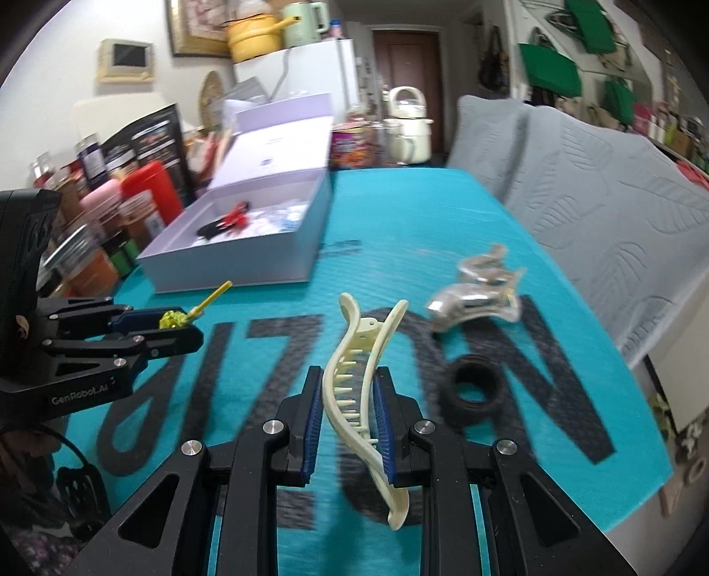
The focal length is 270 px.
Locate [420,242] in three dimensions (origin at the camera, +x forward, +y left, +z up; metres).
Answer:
(0.306, -0.085, 0.070)

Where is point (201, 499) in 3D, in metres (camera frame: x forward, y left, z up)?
(0.049, 0.038, -0.051)

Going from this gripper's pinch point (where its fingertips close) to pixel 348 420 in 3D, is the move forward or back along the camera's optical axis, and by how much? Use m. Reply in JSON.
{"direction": "back", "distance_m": 0.025}

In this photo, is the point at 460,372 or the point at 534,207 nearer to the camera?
the point at 460,372

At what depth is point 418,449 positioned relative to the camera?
2.77 inches

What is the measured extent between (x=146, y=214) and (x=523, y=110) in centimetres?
81.1

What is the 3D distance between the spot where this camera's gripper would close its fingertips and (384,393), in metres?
0.036

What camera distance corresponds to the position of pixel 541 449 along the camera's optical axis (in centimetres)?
12.2

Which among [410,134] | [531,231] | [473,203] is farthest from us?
[410,134]

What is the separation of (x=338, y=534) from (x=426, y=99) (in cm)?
418.0

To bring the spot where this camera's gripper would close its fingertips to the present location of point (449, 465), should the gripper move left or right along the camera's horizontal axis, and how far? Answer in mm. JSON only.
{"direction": "right", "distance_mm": 25}

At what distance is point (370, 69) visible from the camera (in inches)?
99.88

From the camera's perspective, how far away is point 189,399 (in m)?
0.184

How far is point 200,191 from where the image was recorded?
20.41 inches

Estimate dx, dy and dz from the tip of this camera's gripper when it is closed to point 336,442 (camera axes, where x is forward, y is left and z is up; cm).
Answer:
(2.5, 0.8, -5.1)

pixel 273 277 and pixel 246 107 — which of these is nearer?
pixel 273 277

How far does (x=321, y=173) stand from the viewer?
15.80 inches

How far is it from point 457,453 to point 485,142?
87.8 centimetres

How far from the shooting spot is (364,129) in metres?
0.511

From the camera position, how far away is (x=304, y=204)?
1.392 ft

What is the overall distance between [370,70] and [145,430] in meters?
3.917

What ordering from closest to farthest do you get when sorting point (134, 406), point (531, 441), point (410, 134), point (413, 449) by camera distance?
point (413, 449), point (531, 441), point (134, 406), point (410, 134)

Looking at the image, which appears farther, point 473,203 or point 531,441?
point 473,203

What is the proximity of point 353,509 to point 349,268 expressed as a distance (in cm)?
22.3

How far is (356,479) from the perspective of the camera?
0.445 ft

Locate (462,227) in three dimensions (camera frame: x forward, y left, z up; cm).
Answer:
(32.2, -14.8, 9.7)

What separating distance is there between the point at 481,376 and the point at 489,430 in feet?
0.120
